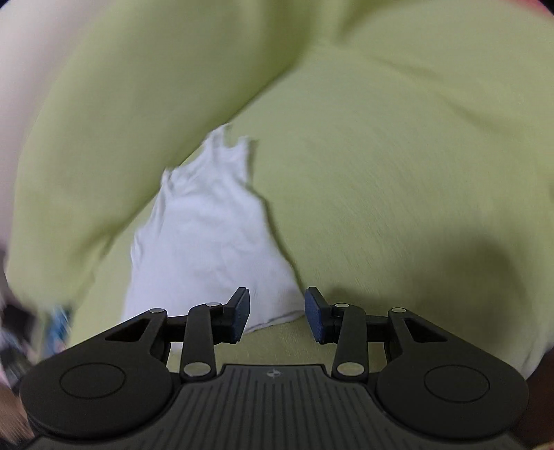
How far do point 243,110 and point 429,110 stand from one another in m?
0.42

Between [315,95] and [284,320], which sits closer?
[284,320]

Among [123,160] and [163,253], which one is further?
[123,160]

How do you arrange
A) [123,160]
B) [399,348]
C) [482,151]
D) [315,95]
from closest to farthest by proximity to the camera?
[399,348] → [482,151] → [315,95] → [123,160]

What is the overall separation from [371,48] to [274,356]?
44.4cm

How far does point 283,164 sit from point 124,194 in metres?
0.56

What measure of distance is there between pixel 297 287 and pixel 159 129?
21.18 inches

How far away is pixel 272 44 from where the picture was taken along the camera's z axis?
18.07 inches

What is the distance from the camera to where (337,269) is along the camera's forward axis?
0.18 metres

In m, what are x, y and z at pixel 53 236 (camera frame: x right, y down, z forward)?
(-0.809, 0.011, 0.698)

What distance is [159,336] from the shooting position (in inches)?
2.94

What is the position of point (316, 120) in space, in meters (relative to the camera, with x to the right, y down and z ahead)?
(0.054, -0.142, 0.299)

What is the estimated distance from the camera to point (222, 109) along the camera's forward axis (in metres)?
0.55

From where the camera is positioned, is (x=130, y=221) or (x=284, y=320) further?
(x=130, y=221)

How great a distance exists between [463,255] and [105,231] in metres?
0.92

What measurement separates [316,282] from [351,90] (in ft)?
0.84

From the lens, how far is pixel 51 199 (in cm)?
59.2

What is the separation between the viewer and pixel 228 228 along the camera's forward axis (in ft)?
0.90

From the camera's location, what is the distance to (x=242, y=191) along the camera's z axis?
11.58 inches

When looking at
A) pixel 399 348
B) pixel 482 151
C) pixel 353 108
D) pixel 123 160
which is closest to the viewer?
pixel 399 348

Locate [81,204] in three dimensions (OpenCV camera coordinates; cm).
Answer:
(-59.1, -9.0, 63.8)

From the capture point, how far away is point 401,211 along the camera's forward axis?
16.8cm

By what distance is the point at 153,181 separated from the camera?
0.64 meters
